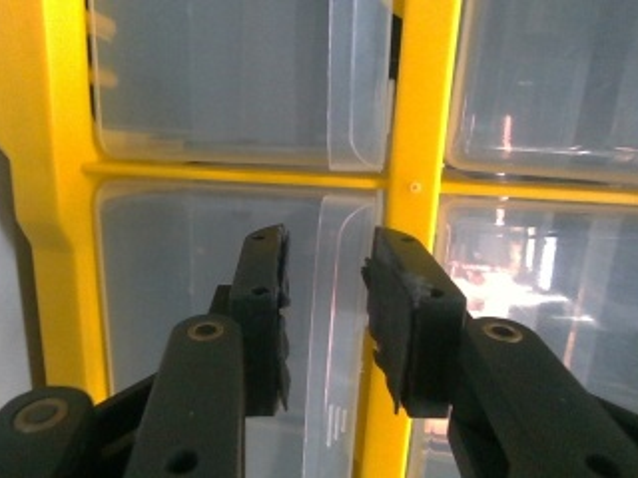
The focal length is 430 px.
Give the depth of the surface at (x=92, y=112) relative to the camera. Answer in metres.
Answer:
Its depth is about 0.11 metres.
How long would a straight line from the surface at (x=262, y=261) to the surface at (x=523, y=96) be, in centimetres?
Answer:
6 centimetres
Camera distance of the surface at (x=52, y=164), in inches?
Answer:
I'd estimate 4 inches.
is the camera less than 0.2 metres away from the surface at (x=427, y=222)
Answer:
yes
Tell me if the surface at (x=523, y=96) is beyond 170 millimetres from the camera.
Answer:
no
